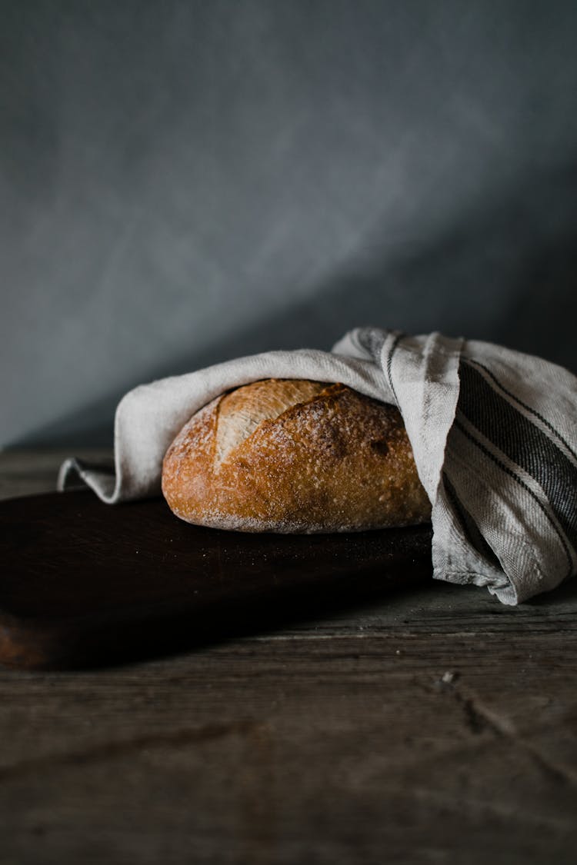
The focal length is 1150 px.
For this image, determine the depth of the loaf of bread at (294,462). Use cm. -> 82.4
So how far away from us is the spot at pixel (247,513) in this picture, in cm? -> 82.8
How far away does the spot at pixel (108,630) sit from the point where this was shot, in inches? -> 27.1
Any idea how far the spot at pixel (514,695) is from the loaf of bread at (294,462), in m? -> 0.242
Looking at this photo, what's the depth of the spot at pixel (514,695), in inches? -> 26.0
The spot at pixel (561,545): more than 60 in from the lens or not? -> No
